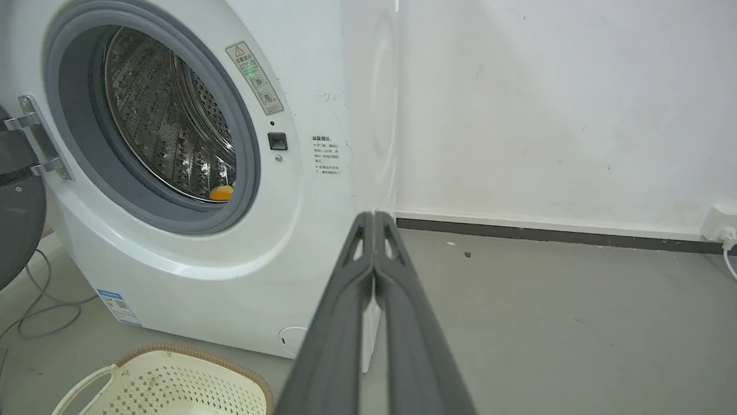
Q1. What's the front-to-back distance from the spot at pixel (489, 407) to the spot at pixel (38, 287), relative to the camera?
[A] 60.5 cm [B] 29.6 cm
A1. B

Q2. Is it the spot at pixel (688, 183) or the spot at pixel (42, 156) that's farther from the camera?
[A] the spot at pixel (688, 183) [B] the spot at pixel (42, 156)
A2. A

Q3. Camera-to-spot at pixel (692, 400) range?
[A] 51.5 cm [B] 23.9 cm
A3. A

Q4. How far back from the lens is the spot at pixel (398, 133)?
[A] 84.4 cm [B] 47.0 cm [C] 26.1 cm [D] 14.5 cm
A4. A

